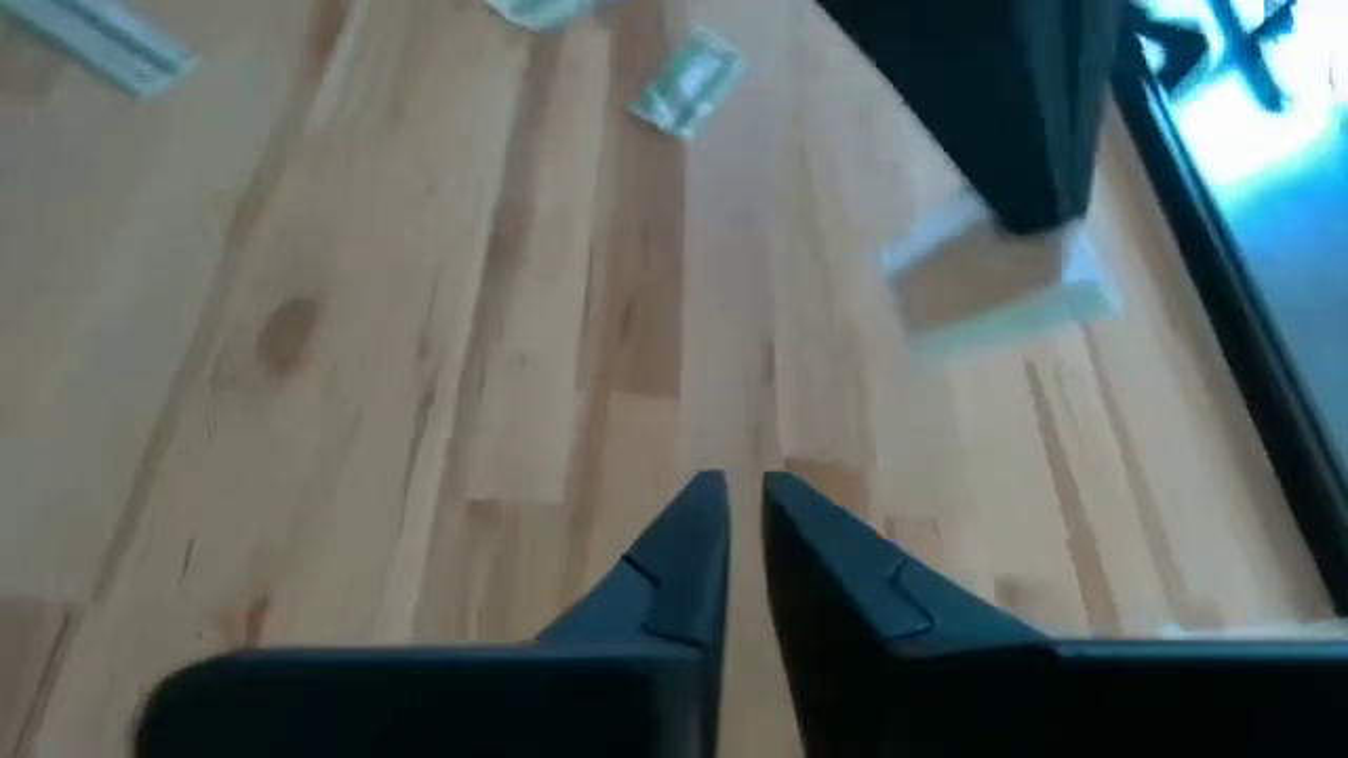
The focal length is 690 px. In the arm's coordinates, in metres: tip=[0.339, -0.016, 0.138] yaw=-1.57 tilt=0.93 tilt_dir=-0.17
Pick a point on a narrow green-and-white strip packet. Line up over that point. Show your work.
Narrow green-and-white strip packet: at (685, 93)
Where the gripper would land: (623, 657)
Error right in the picture ~ 0.016 m
Error up in the picture ~ 0.289 m
Picture right, in the arm's axes = (cos(yaw), sin(yaw)) = (cos(-1.57), sin(-1.57)) = (0.001, -1.000)
Picture up, in the arm's axes = (-sin(yaw), cos(yaw)) = (1.000, 0.001)
Move = error right * picture right + error up * picture up = 0.016 * (0.001, -1.000) + 0.289 * (1.000, 0.001) = (0.289, -0.016) m
Goal = tip + move = (0.339, -0.016) + (0.289, -0.016) = (0.628, -0.032) m
Length of the move = sqrt(0.289**2 + (-0.016)**2) = 0.289 m
Lined up already (within 0.02 m)? 0.289 >= 0.02, so no
